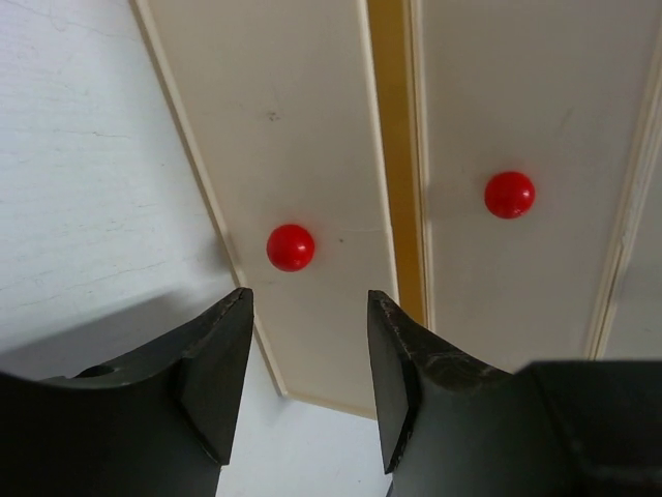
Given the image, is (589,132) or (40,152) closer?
(40,152)

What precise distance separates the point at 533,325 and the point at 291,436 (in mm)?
161

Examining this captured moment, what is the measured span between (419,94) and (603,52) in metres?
0.062

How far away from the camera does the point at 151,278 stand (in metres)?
0.148

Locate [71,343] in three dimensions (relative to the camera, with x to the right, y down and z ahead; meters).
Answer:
(-0.076, 0.027, 0.122)

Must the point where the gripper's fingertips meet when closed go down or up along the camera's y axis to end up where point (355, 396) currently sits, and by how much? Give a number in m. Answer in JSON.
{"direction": "down", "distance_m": 0.060}

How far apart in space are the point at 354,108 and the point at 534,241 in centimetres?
10.5

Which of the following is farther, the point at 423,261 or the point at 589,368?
the point at 423,261

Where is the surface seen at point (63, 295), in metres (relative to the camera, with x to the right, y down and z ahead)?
(-0.076, 0.013, 0.118)

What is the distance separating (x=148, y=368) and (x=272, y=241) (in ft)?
0.291

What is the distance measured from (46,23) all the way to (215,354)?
3.94 inches

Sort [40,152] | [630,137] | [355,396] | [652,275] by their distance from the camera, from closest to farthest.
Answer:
[40,152] → [630,137] → [652,275] → [355,396]

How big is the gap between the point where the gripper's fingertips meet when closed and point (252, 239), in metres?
0.042

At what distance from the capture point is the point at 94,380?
0.066m

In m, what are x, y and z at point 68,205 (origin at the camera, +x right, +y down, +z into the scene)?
(-0.075, -0.014, 0.118)

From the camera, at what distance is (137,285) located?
0.143 m

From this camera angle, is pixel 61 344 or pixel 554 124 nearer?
pixel 61 344

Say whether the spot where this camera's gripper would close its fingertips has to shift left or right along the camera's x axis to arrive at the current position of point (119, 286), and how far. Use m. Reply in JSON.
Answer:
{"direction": "left", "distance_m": 0.063}

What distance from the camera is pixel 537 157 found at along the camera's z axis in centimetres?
15.8

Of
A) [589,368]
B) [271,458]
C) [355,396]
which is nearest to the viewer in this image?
[589,368]

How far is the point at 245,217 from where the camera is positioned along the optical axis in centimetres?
17.0

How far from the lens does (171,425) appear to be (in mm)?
72

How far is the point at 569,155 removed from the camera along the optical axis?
15.3 cm

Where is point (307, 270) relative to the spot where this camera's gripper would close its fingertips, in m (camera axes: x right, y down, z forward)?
(-0.001, -0.009, 0.025)

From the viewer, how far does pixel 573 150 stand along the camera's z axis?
152mm

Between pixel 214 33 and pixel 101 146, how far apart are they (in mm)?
51

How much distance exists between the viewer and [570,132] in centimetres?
14.9
